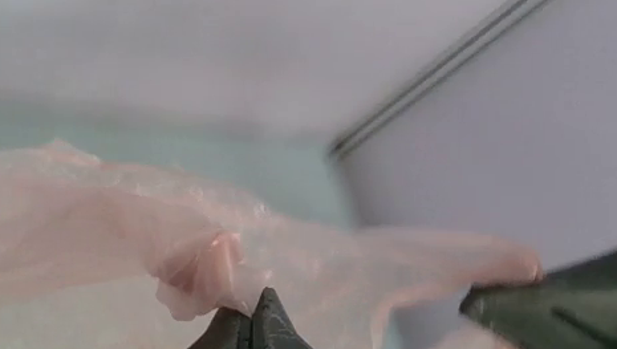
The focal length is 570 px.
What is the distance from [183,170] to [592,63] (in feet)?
1.927

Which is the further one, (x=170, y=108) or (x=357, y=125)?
(x=357, y=125)

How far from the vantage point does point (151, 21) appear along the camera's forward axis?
2.164 feet

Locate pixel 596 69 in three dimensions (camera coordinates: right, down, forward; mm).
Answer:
(389, -140, 827)

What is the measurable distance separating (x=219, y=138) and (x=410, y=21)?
0.332m

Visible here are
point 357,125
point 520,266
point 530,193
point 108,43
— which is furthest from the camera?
point 357,125

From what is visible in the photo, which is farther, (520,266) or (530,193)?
(530,193)

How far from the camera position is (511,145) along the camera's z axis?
90.3 cm

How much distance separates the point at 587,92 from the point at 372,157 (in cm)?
37.6

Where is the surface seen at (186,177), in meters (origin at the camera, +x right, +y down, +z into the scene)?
(-0.180, 0.004, 0.825)

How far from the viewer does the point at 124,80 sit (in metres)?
0.731

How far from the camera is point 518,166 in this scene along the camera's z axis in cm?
89.1

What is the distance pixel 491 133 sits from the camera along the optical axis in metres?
0.927

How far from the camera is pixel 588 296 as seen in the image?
254 mm

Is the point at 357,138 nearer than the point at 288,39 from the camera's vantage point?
No

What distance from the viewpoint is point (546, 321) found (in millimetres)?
260

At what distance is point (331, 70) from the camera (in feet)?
2.904

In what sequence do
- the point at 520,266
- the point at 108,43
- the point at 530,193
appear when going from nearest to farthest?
the point at 520,266, the point at 108,43, the point at 530,193

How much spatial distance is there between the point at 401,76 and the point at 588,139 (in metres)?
0.301

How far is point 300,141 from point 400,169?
18.5 centimetres

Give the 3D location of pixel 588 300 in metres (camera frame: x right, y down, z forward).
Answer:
(0.122, 0.055, 0.255)

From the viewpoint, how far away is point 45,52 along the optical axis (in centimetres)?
63.8

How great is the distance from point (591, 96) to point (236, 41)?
49.0 centimetres
